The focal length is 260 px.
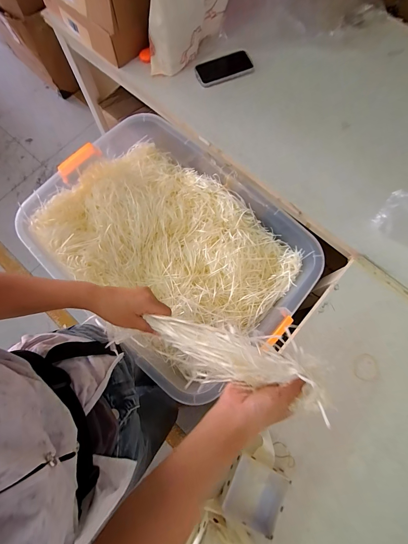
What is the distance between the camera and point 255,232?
0.73 meters

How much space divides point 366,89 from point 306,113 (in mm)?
186

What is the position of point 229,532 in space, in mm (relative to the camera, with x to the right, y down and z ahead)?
(40, 420, 442)

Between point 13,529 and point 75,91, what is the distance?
1.87m

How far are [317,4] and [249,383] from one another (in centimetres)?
102.5

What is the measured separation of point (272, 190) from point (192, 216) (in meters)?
0.22

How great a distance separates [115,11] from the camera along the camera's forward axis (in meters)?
0.60

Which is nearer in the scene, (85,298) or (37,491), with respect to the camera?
(37,491)

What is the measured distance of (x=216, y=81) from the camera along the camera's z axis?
714 millimetres

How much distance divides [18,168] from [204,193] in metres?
1.25

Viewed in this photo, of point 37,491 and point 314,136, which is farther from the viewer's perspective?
point 314,136

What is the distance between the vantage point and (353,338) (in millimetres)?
580

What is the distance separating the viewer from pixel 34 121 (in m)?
1.42

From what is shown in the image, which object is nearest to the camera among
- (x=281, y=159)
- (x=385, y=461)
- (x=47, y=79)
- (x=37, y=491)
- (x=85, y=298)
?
(x=37, y=491)

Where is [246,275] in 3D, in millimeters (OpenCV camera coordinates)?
(110, 7, 697)

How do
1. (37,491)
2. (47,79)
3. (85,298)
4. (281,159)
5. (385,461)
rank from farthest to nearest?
(47,79)
(281,159)
(385,461)
(85,298)
(37,491)

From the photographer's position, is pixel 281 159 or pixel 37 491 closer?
pixel 37 491

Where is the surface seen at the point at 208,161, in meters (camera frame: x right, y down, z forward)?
(0.011, -0.293, 0.688)

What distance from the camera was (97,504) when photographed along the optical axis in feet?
1.09

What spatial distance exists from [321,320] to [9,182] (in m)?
1.62

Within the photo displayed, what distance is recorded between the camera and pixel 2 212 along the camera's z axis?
4.351ft

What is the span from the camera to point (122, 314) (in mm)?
367

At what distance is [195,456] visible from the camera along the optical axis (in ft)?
0.97
